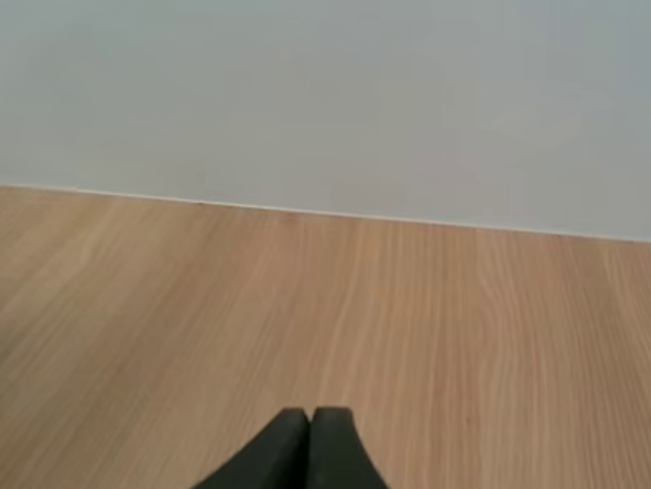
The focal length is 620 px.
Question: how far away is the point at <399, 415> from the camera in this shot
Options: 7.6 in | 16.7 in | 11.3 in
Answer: 11.3 in

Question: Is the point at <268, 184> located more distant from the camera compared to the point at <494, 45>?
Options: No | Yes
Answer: Yes

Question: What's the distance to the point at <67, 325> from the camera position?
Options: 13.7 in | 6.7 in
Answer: 13.7 in

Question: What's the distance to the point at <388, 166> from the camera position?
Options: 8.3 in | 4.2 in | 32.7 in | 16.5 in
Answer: 16.5 in

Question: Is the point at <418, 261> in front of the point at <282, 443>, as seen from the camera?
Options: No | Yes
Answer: No

